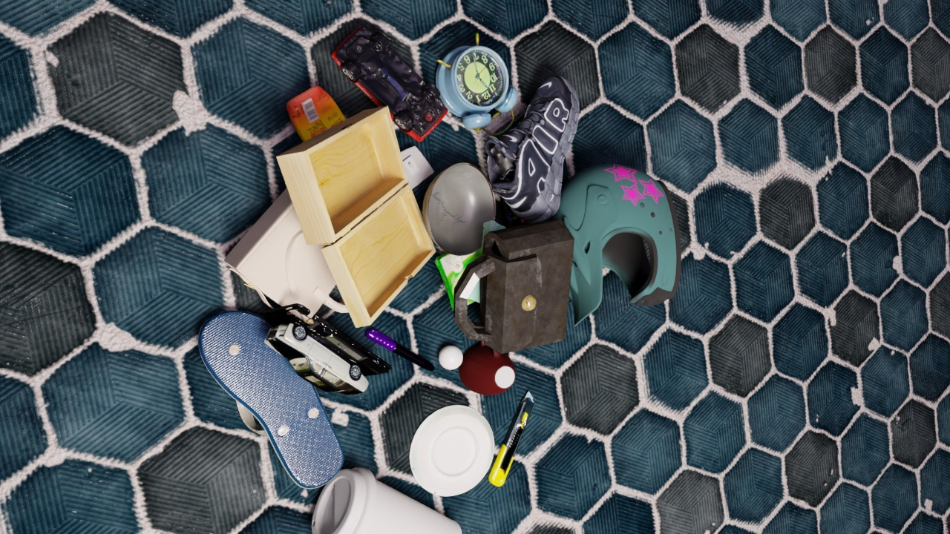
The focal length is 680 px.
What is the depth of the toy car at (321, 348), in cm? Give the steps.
Edges: (266, 314), (369, 385)
True size across the view: about 18.1 cm
Apparent size = sqrt((369 - 266)^2 + (385 - 314)^2) = 125 px
Depth = focal length * true size / apparent size = 680 * 18.1 / 125 = 98.5 cm
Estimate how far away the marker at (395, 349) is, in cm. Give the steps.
Edges: (365, 330), (434, 368)
True size across the view: about 12.7 cm
Apparent size = sqrt((434 - 365)^2 + (368 - 330)^2) = 79 px
Depth = focal length * true size / apparent size = 680 * 12.7 / 79 = 109.3 cm
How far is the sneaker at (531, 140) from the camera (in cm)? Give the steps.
Edges: (557, 75), (523, 223)
True size across the view: about 24.5 cm
Apparent size = sqrt((557 - 523)^2 + (223 - 75)^2) = 152 px
Depth = focal length * true size / apparent size = 680 * 24.5 / 152 = 109.6 cm
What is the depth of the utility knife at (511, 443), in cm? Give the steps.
Edges: (529, 391), (494, 485)
True size across the view: about 17.7 cm
Apparent size = sqrt((529 - 494)^2 + (485 - 391)^2) = 100 px
Depth = focal length * true size / apparent size = 680 * 17.7 / 100 = 120.4 cm
